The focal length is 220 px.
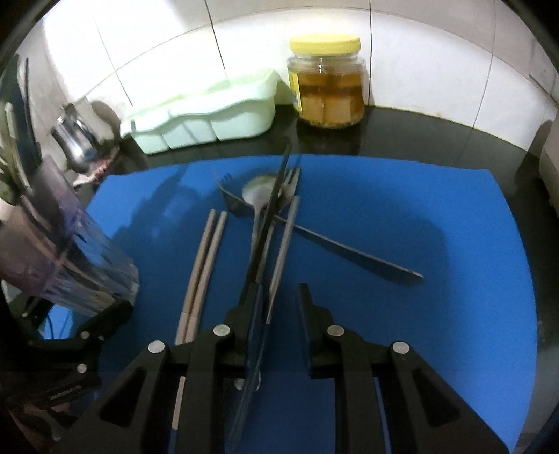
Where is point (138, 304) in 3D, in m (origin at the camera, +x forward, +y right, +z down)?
(0.146, -0.120, 0.059)

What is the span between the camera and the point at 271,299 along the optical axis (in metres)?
0.134

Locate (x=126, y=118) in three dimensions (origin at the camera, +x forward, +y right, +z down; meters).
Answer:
(0.216, -0.222, -0.167)

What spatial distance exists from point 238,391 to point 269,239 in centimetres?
10.8

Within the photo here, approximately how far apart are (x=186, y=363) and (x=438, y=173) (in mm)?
250

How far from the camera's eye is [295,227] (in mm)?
161

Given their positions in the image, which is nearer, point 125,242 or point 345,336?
point 345,336

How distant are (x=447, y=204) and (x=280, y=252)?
0.157 meters

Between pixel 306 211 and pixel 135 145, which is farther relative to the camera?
pixel 135 145

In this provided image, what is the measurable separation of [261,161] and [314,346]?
0.182 meters

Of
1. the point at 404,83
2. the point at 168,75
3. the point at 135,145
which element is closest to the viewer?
the point at 404,83

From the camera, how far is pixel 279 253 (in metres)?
0.151

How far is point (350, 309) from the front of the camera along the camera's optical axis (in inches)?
4.91

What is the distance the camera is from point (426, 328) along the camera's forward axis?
108mm

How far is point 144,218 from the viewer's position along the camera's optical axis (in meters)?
0.195

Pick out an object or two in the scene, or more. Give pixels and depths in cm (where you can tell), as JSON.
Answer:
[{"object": "dark slim utensil", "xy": [269, 213], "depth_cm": 15.8}, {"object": "tumbler", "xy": [66, 258]}]

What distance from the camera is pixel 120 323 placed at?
12.3 cm

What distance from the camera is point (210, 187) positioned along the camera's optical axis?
200mm
